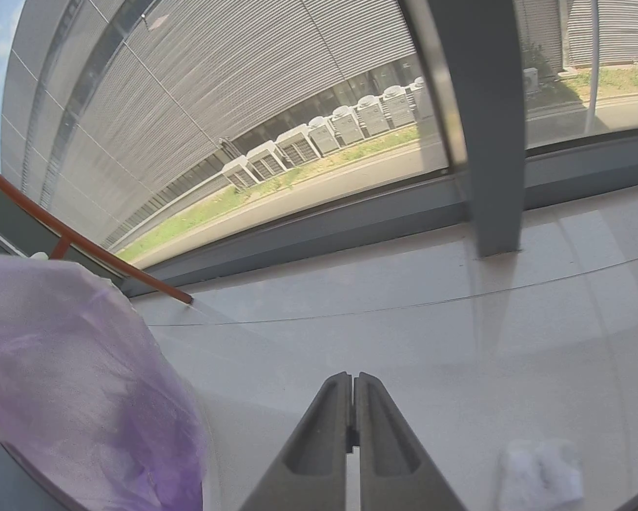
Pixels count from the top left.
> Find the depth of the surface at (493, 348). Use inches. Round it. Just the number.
10
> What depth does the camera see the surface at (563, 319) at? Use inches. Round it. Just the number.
9
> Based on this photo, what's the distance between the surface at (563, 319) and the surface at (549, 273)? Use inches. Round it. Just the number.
3
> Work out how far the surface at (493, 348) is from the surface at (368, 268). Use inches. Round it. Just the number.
9
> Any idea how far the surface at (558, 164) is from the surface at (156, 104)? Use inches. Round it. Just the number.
28
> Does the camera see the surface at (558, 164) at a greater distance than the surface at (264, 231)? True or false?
False.
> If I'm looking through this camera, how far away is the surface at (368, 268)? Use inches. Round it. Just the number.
17
